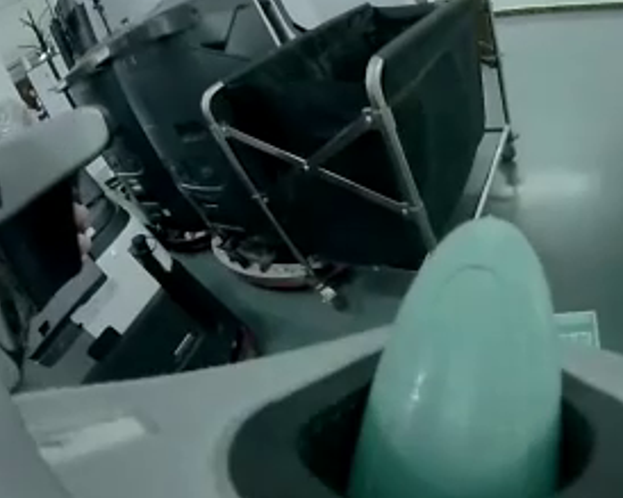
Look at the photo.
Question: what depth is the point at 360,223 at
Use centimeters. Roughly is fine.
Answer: 89 cm

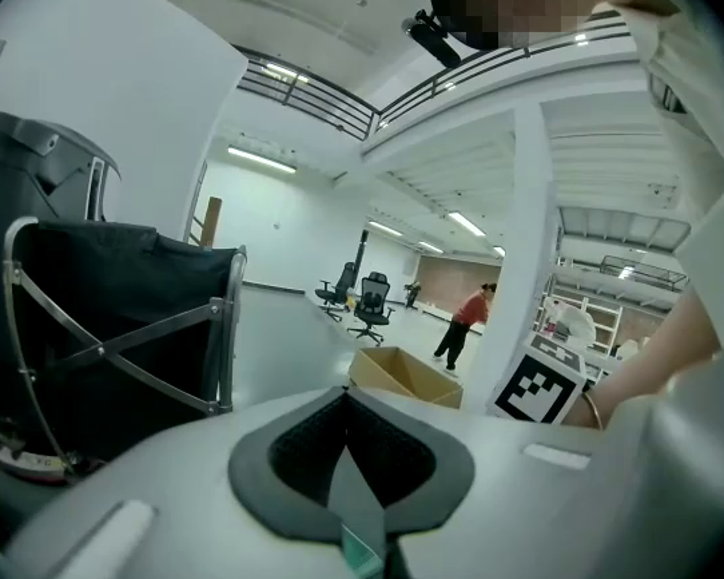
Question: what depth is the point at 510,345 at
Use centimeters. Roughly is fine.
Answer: 104 cm

